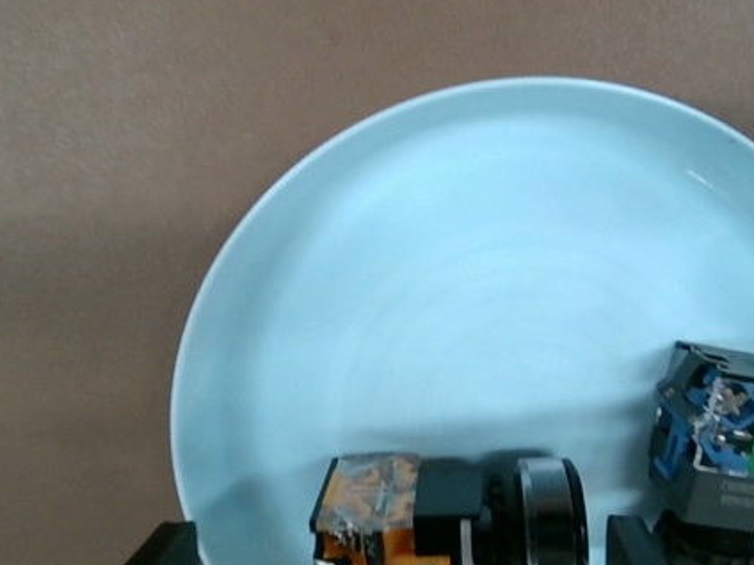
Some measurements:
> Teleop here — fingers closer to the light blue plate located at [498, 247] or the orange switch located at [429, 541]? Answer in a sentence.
Out of the light blue plate located at [498, 247] and the orange switch located at [429, 541], the TCP is closer to the orange switch.
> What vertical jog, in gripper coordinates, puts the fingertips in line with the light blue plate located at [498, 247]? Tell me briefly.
It's 67 mm up in the gripper's frame.
